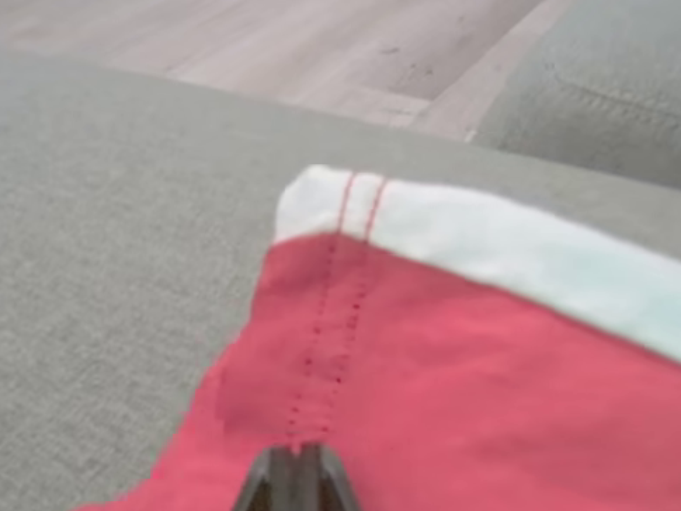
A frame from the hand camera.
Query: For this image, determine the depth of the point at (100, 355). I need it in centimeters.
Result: 15.9 centimeters.
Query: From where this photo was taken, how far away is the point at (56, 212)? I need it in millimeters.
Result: 213 millimeters.
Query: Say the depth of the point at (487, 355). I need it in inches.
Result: 5.4 inches.
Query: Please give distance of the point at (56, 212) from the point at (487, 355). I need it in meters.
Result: 0.142 meters.
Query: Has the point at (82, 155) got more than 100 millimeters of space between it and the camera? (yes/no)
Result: Yes.
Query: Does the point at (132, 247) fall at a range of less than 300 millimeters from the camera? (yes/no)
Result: Yes.
